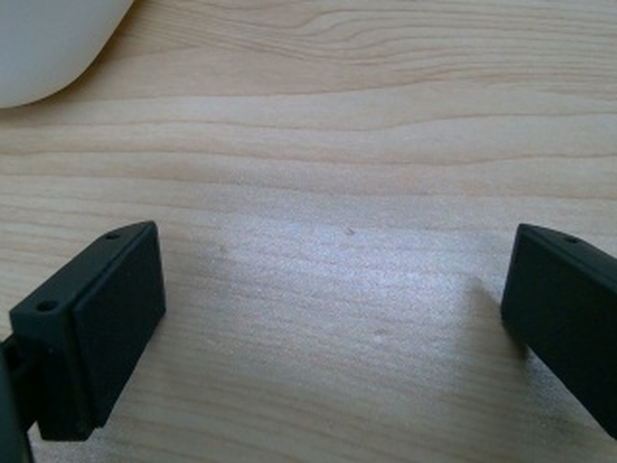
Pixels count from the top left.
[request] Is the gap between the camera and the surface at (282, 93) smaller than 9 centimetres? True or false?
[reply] False
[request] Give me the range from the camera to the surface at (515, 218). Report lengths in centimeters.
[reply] ~11.3 centimetres
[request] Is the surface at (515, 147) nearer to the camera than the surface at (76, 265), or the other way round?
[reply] The surface at (76, 265)
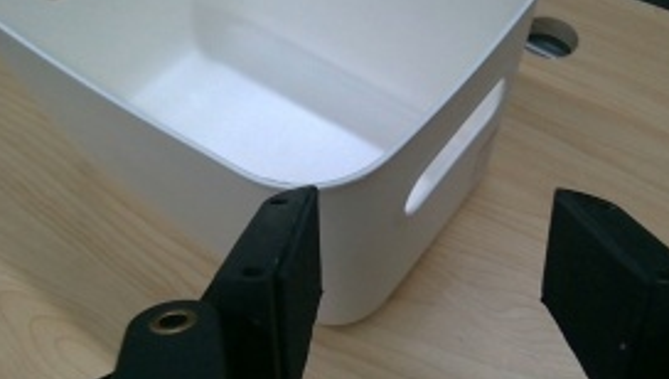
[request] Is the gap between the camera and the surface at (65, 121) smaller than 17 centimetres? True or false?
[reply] False
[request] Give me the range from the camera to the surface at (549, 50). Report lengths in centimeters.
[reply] ~41.9 centimetres
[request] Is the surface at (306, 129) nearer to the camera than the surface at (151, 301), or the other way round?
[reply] The surface at (151, 301)
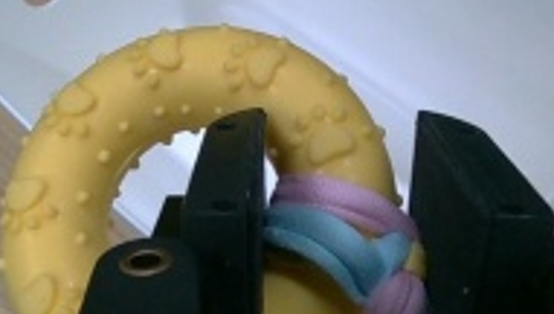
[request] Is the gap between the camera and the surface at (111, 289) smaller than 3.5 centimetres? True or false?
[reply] False
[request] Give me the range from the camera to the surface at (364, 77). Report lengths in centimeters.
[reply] ~38.0 centimetres
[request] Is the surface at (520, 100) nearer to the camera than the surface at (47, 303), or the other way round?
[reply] The surface at (47, 303)
